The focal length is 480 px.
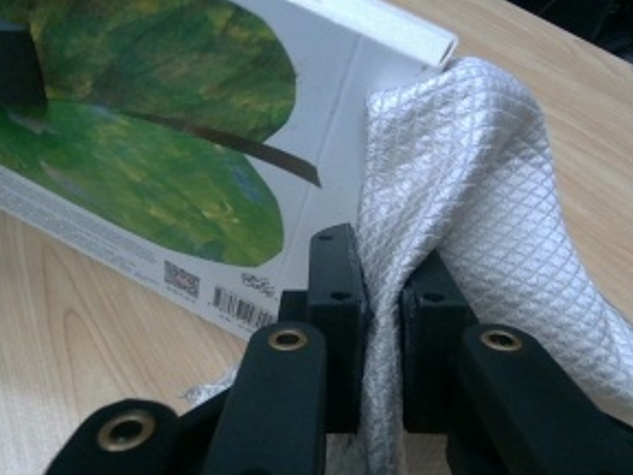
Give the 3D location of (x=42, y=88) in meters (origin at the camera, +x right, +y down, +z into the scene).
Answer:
(-0.074, -0.041, 0.130)

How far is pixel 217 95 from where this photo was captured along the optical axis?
115mm

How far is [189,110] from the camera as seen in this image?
12.0 cm

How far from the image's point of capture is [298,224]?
0.431 feet

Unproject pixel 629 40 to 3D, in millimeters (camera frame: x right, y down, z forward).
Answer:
(1003, -632, 1516)

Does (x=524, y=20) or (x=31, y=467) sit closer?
(x=31, y=467)

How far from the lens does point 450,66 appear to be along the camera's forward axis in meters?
0.08

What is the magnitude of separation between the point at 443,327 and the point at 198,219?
9.2 cm

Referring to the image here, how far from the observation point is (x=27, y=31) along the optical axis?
0.12m

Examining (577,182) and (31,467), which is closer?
(31,467)

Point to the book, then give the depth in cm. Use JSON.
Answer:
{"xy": [141, 123], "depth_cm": 12.7}

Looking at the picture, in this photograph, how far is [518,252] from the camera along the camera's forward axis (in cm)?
9.5

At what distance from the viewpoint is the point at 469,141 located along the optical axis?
8.4 centimetres

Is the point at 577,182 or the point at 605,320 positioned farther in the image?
the point at 577,182

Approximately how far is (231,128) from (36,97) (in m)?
0.06

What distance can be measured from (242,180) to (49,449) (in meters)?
0.15

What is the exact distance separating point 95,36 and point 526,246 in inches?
4.28

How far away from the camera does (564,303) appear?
0.09 m
